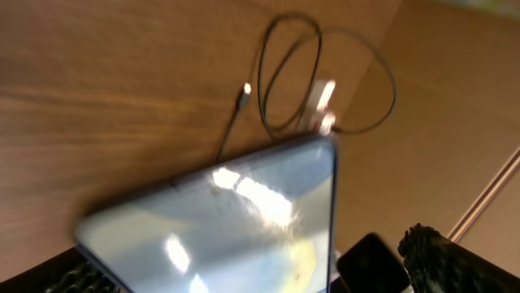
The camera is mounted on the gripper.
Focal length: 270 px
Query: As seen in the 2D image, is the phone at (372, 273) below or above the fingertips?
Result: below
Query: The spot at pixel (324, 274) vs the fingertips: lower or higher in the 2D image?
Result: lower
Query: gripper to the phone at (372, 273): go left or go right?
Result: right
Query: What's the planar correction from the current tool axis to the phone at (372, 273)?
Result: right by 79 millimeters and down by 87 millimeters
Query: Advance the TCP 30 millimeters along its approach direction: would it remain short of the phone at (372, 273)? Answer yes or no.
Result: yes
